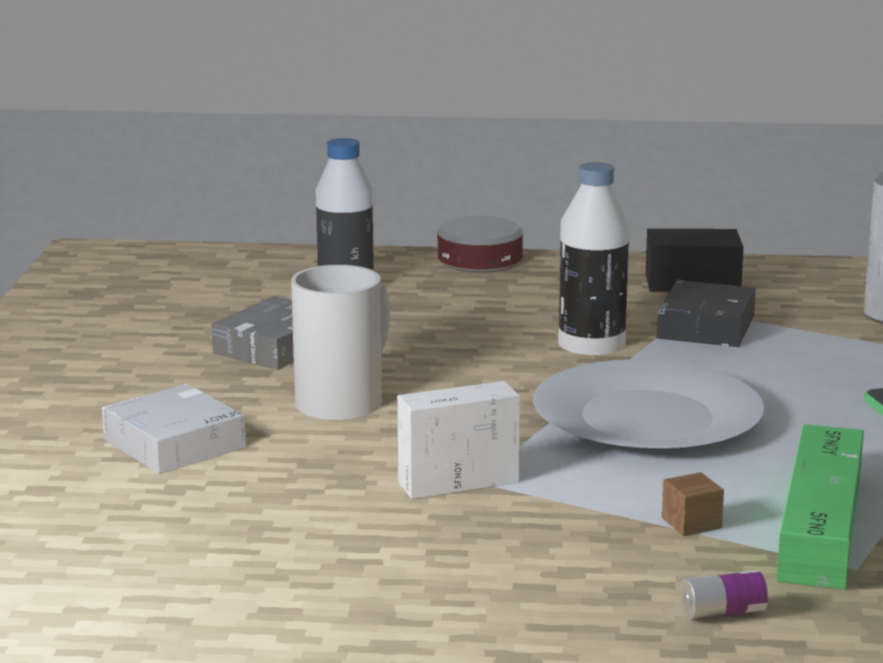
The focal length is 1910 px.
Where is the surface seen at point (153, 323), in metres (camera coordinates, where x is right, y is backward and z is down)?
(-0.263, -1.741, -0.007)

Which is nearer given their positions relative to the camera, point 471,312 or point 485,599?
point 485,599

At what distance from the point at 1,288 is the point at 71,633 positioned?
11.409 feet

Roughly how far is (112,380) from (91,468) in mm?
178

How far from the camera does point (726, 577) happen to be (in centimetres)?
122.5

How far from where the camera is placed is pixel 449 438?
4.547 feet

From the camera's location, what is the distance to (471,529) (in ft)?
4.420

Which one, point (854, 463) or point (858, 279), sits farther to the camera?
point (858, 279)

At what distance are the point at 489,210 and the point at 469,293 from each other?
3.375m

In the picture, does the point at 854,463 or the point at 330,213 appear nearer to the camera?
the point at 854,463

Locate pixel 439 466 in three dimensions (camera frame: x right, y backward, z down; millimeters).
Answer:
(-2, -1391, 98)

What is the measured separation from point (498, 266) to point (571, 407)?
360mm

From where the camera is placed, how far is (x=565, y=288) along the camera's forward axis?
165.9 cm

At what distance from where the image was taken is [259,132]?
5956 mm

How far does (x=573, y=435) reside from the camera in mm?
1501

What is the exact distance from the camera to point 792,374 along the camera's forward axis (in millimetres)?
1621

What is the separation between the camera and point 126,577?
50.45 inches
